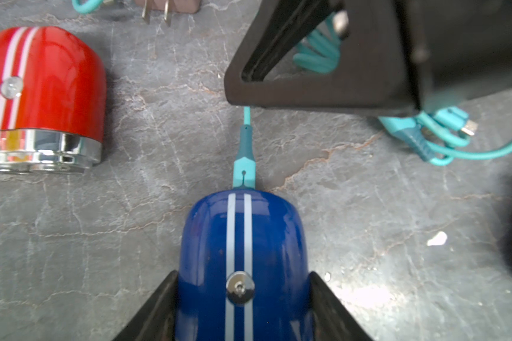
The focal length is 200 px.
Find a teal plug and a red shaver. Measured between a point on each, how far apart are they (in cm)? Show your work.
Teal plug: at (243, 170), depth ≈ 9.9 cm
Red shaver: at (35, 90), depth ≈ 9.0 cm
Gap in the image plane ≈ 10.1 cm
Depth gap = 9.9 − 9.0 = 0.9 cm
Total distance = √(gap in the image plane² + depth gap²) = √(10.1² + 0.9²) = 10.1 cm
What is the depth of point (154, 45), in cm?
12.7
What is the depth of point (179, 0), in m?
0.118
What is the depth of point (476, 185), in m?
0.113
